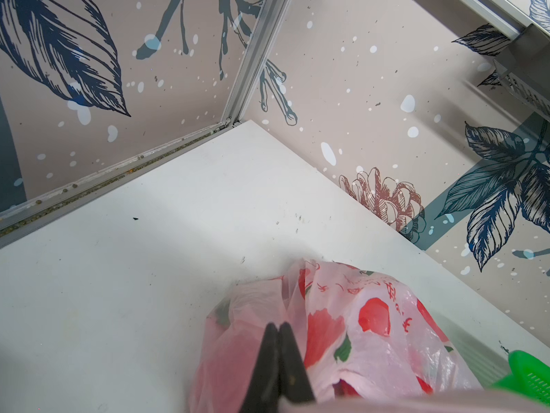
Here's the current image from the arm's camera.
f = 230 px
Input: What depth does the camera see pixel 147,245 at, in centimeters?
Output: 27.9cm.
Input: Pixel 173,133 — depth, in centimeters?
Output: 48.1cm.
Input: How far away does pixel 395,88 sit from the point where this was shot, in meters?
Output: 0.507m.
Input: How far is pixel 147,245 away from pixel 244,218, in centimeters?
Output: 14.8cm.
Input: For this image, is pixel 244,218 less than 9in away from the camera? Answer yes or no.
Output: No.
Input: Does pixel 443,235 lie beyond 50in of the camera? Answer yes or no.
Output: No.
